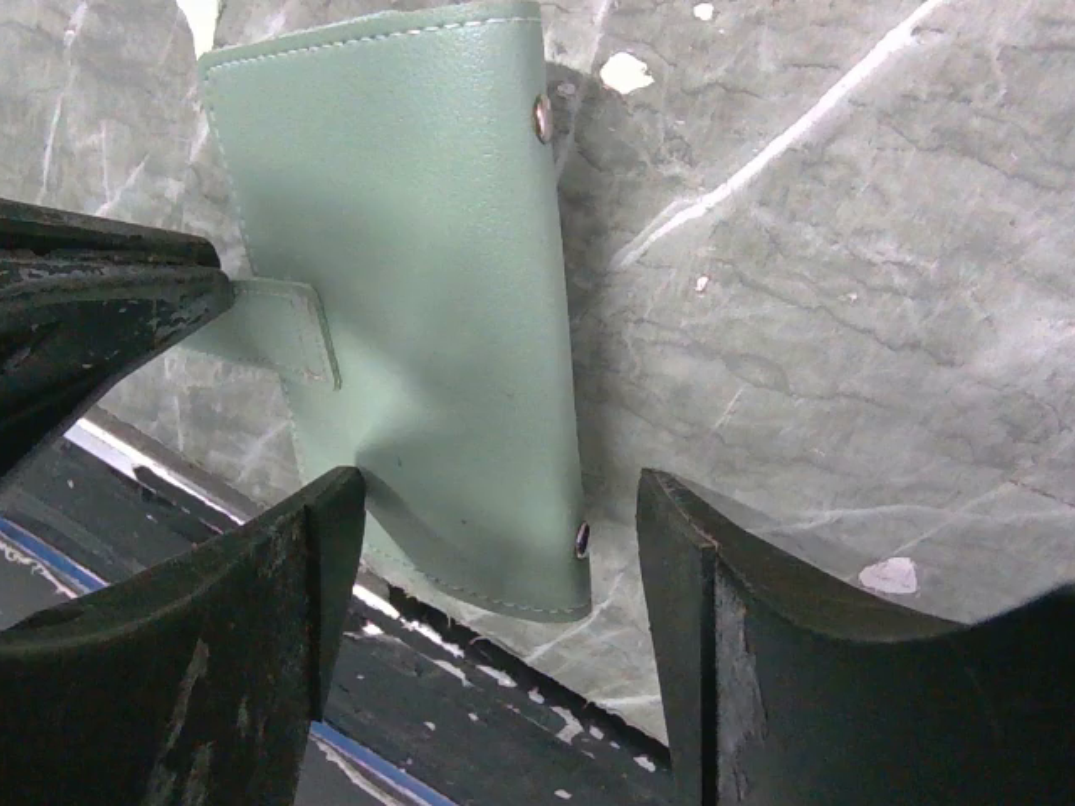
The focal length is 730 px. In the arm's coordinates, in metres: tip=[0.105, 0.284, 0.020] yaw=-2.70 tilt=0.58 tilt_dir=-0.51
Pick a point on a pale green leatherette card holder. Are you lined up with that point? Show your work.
Pale green leatherette card holder: at (382, 146)
Where the gripper would land: (498, 490)
Error right in the image ~ -0.011 m
Error up in the image ~ 0.067 m
Image right, in the arm's axes = (cos(yaw), sin(yaw)) = (cos(-2.70), sin(-2.70)) = (-0.904, -0.427)
Image up, in the arm's axes = (-sin(yaw), cos(yaw)) = (0.427, -0.904)
Move = error right * image right + error up * image up = -0.011 * (-0.904, -0.427) + 0.067 * (0.427, -0.904) = (0.039, -0.056) m
New position = tip + move = (0.105, 0.284) + (0.039, -0.056) = (0.144, 0.228) m
Length of the move = sqrt(0.039**2 + (-0.056)**2) = 0.068 m
Lined up (within 0.02 m)? 0.068 >= 0.02, so no
